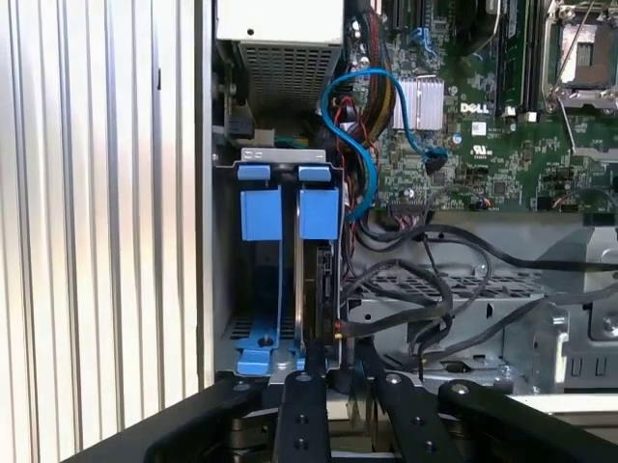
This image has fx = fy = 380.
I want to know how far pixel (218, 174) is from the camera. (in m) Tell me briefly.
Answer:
Pixel (218, 174) appears at a camera distance of 0.198 meters.
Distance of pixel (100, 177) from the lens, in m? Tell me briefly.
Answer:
Seen from the camera, pixel (100, 177) lies at a depth of 0.337 meters.
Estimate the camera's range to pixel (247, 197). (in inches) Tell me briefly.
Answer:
From the lens, pixel (247, 197) is about 7.8 inches away.
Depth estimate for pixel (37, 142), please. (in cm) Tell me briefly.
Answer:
Pixel (37, 142) has a depth from the camera of 32.9 centimeters.
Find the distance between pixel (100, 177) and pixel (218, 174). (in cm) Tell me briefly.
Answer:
The real-world distance between pixel (100, 177) and pixel (218, 174) is approximately 19.6 centimeters.
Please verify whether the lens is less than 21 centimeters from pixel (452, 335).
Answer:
no
